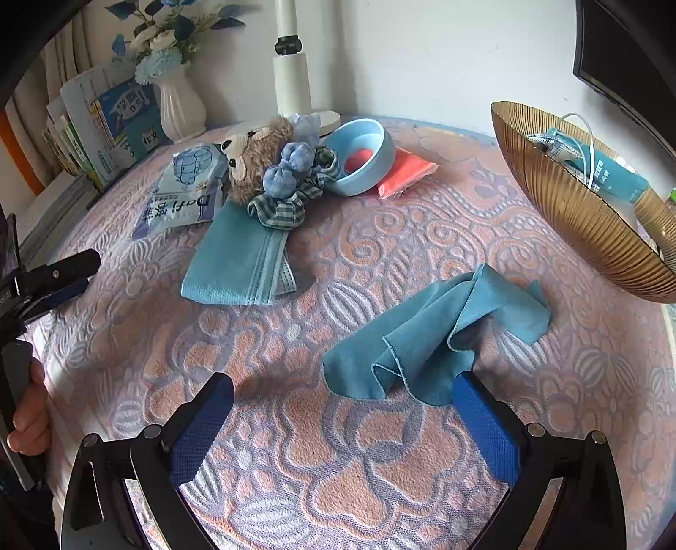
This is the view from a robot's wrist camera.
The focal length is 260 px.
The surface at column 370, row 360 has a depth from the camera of 4 inches.
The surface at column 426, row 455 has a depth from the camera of 4 inches.
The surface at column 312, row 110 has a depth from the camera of 12 inches.
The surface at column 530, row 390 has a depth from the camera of 4 inches.
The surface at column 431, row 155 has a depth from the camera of 9 inches.
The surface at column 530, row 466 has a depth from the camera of 2 inches.
